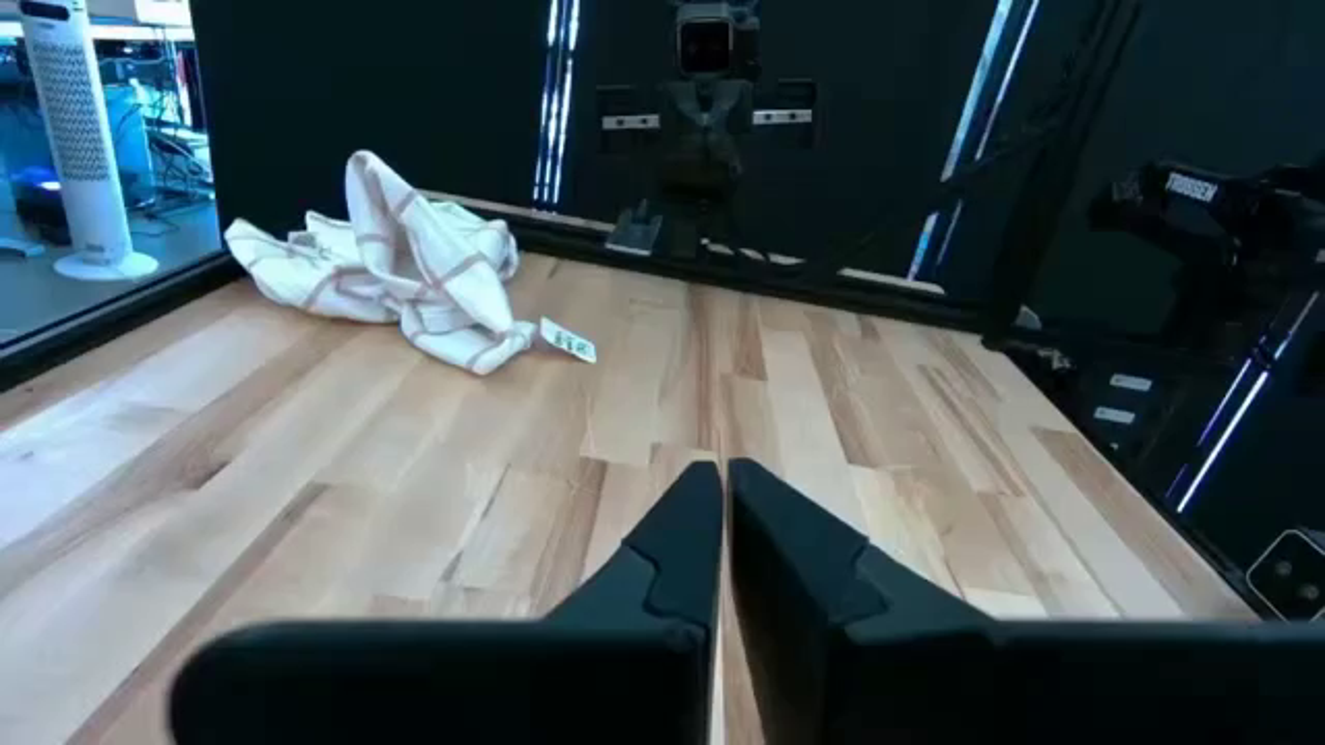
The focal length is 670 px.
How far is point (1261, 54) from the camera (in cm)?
106.4
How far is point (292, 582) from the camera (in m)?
0.30
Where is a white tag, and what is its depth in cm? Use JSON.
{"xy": [560, 338], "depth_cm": 54.6}
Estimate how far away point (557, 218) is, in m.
0.86
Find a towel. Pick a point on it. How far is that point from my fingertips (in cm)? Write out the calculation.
Where the fingertips would meet: pixel (730, 498), depth ≈ 11.0 cm
Towel: pixel (410, 265), depth ≈ 54.3 cm
Forward = object depth - fingertip depth = 54.3 - 11.0 = 43.3 cm
Right of the fingertips ≈ -21.9 cm
Down from the fingertips ≈ -11.2 cm
Distance = sqrt(forward^2 + right^2 + down^2) = sqrt(43.3^2 + (-21.9)^2 + (-11.2)^2) = 49.8 cm
